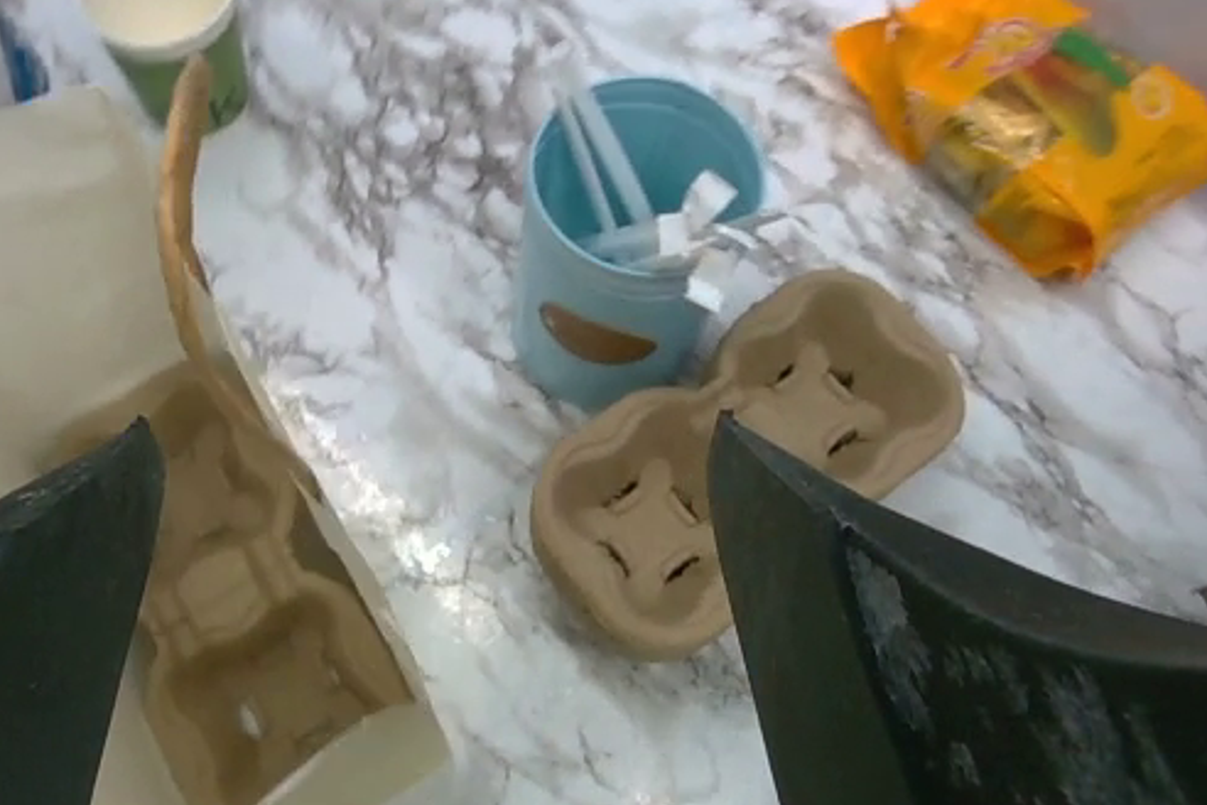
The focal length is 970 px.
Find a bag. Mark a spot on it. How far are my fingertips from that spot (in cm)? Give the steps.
Where the fingertips would meet: at (430, 454), depth ~ 14.9 cm
Bag: at (1065, 138), depth ~ 53.7 cm
Ahead = object depth - fingertip depth = 53.7 - 14.9 = 38.8 cm
Right of the fingertips ~ 34.2 cm
Down from the fingertips ~ -12.6 cm
Straight-line distance = sqrt(ahead**2 + right**2 + down**2) = sqrt(38.8**2 + 34.2**2 + (-12.6)**2) = 53.2 cm
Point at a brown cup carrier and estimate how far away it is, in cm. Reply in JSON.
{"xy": [825, 369], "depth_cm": 50.0}
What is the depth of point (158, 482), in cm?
15.0
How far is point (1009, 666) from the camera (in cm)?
6.7
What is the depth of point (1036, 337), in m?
0.56
